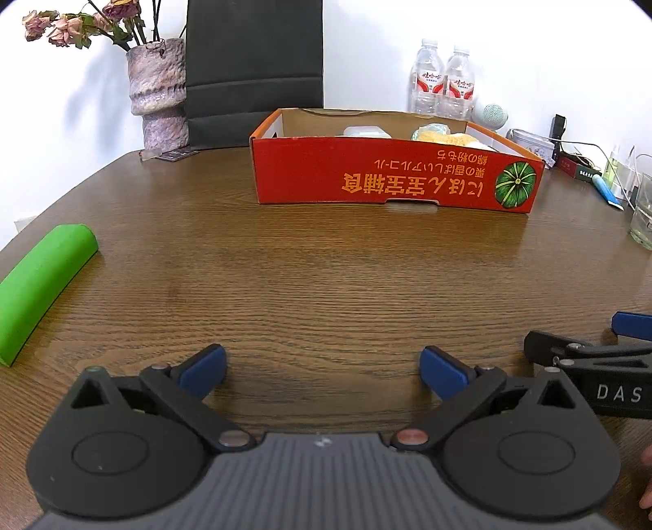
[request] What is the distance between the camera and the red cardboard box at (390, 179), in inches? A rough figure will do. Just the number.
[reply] 11
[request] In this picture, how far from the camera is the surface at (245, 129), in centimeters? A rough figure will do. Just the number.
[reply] 49
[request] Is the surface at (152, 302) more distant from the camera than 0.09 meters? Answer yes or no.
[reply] Yes
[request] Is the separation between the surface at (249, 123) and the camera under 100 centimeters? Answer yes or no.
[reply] Yes
